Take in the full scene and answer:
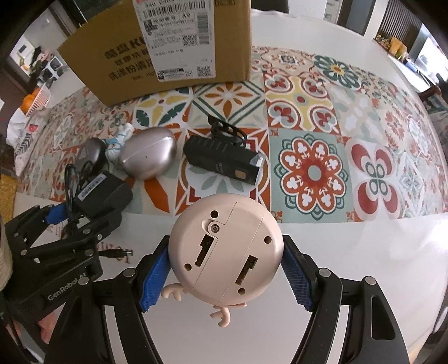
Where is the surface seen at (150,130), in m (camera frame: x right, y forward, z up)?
(-0.077, 0.157, 0.064)

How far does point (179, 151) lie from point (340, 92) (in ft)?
0.81

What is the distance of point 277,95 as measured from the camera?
0.612ft

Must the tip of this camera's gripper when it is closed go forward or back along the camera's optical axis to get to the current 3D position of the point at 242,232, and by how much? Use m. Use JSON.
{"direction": "back", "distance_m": 0.036}

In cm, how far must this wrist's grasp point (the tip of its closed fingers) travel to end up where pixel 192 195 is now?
6.1

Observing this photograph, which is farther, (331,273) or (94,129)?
(94,129)

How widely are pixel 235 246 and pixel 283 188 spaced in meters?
0.09

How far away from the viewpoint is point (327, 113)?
0.575 feet

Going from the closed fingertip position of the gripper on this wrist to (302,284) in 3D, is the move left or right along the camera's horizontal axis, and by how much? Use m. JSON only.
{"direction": "right", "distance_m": 0.037}

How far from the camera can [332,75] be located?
0.634ft

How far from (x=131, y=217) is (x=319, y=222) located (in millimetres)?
194

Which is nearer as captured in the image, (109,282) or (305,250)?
(109,282)

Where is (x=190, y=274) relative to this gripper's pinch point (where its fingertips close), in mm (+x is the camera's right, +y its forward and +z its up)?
(-22, -41, -10)

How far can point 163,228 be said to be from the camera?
6.32 inches

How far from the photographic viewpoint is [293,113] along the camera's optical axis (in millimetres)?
178

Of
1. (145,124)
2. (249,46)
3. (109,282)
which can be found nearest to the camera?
(109,282)

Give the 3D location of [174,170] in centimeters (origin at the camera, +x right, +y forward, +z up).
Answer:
(-5.4, 17.4, 2.3)

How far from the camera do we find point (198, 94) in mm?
199

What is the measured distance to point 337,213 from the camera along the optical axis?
14.7 centimetres

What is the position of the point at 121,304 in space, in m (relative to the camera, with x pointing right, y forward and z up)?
(-0.044, 0.051, -0.047)

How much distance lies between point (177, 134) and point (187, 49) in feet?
0.34

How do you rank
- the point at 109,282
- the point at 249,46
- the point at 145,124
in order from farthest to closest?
the point at 145,124 > the point at 249,46 > the point at 109,282

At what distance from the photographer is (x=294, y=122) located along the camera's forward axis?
17.5 cm

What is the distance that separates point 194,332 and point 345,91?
0.37 m

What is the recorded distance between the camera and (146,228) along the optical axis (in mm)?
162

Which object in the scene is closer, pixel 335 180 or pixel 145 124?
pixel 335 180

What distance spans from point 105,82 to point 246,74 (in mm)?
196
